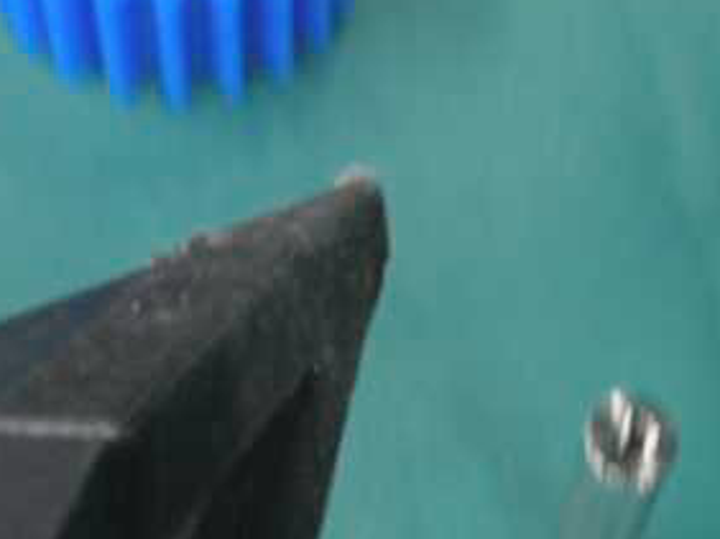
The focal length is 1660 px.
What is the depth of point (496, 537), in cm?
25.0
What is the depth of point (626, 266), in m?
0.281
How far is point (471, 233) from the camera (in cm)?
28.0
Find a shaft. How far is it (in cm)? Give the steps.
Pixel: (611, 499)
Endpoints: (573, 494), (647, 514)
Apparent span = sqrt((647 - 573)^2 + (514 - 494)^2) = 77 px
True span: about 1.0 cm
Distance = focal length * true span / apparent span = 1660 * 1.0 / 77 = 21.6 cm
